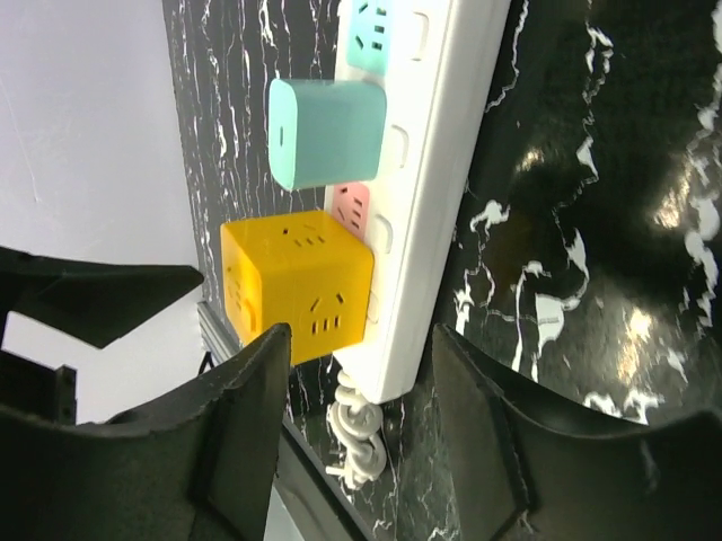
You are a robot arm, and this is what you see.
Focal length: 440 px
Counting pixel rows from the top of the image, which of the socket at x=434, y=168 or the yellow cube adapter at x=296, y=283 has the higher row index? the yellow cube adapter
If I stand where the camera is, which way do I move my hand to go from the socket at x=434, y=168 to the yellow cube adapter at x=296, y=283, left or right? left
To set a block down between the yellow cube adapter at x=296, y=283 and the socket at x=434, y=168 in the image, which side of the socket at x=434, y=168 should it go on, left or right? left
